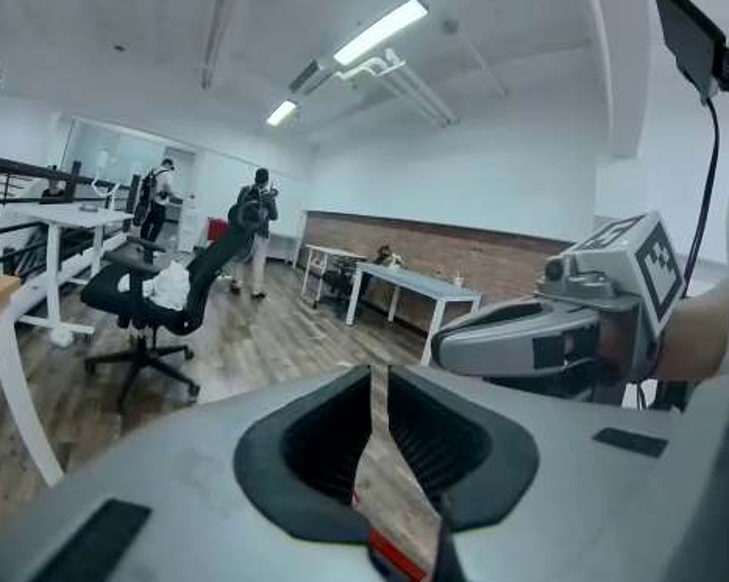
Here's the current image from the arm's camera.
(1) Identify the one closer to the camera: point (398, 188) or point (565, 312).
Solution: point (565, 312)
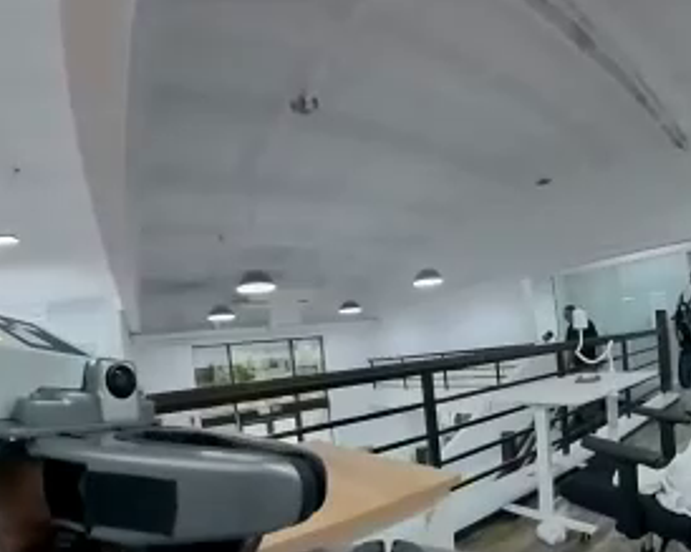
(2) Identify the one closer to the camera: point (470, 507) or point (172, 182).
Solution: point (470, 507)
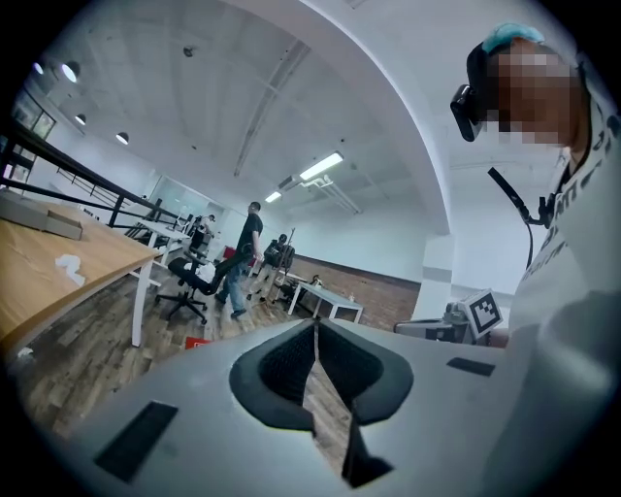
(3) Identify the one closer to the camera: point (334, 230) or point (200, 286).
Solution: point (200, 286)
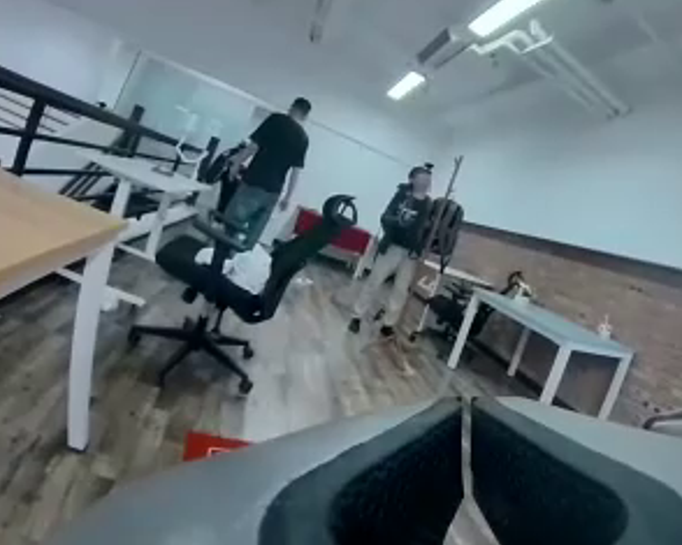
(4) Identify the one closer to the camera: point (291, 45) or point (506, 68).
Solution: point (506, 68)
